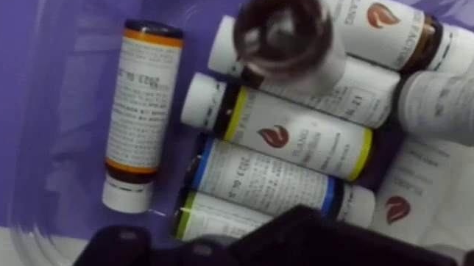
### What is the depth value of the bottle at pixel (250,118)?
About 207 mm from the camera.

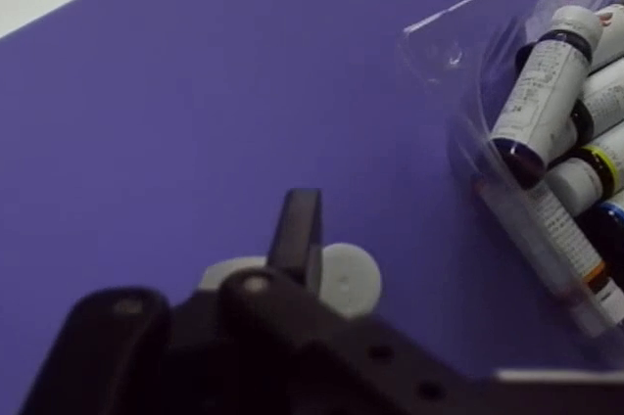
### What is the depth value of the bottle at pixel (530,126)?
About 270 mm from the camera.

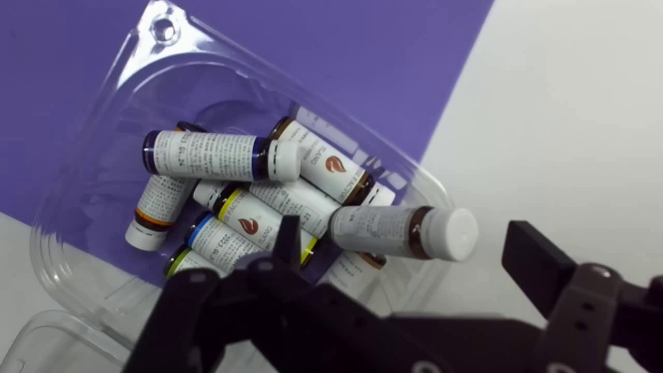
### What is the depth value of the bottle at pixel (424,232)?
About 159 mm from the camera.

